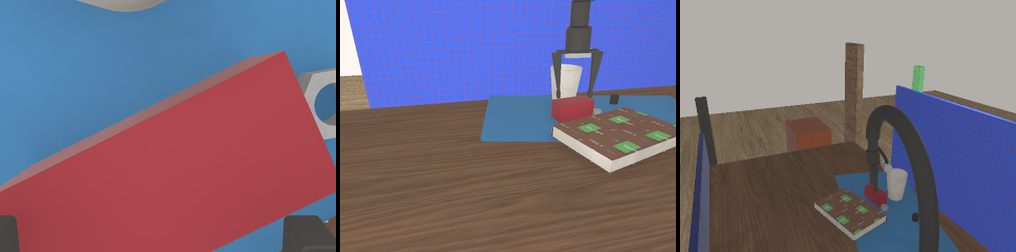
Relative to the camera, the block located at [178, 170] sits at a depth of 100 millimeters.
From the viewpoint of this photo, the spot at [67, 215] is 102 millimeters away.
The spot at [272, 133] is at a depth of 98 millimeters.
